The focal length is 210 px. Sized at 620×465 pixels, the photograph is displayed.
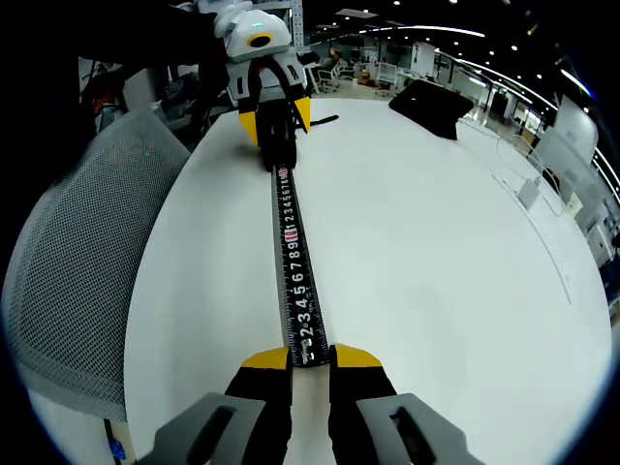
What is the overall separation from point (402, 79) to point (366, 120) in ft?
12.854

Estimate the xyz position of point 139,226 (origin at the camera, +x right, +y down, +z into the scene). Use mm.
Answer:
(-239, -26, 209)

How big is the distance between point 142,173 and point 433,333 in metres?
0.409

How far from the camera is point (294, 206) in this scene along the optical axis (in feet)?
0.648

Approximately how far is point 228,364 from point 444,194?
11.24 inches

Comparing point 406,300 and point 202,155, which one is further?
point 202,155

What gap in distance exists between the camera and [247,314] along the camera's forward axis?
140mm

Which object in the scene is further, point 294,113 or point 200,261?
point 294,113

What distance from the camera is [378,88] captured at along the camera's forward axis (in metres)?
3.016

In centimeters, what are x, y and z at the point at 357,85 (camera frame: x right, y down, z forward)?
(96.8, -335.4, 328.7)

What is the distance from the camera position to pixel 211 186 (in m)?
0.233

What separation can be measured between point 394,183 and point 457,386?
0.220 meters

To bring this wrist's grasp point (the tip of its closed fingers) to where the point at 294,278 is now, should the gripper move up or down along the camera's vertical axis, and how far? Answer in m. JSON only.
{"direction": "up", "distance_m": 0.037}

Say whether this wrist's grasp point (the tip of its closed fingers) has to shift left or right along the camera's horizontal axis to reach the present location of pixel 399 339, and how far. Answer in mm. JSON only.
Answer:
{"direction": "right", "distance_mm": 58}

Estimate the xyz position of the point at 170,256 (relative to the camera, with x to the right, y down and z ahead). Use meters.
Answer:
(-0.142, 0.011, 0.172)

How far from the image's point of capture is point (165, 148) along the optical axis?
277 millimetres

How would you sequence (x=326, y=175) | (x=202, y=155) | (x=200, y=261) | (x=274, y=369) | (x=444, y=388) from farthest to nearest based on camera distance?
(x=202, y=155) → (x=326, y=175) → (x=200, y=261) → (x=444, y=388) → (x=274, y=369)

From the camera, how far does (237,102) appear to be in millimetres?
211

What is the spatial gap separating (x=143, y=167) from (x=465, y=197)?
47.5cm

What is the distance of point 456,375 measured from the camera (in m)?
0.102

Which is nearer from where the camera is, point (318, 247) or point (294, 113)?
point (318, 247)

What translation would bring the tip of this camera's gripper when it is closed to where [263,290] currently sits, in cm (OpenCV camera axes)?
(-4.1, -2.7, 2.6)

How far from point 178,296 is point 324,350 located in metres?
0.129

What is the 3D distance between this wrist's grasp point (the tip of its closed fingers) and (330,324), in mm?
15

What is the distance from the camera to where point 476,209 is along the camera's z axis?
199 millimetres

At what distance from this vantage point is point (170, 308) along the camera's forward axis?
0.140m

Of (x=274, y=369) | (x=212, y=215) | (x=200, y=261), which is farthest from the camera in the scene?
(x=212, y=215)
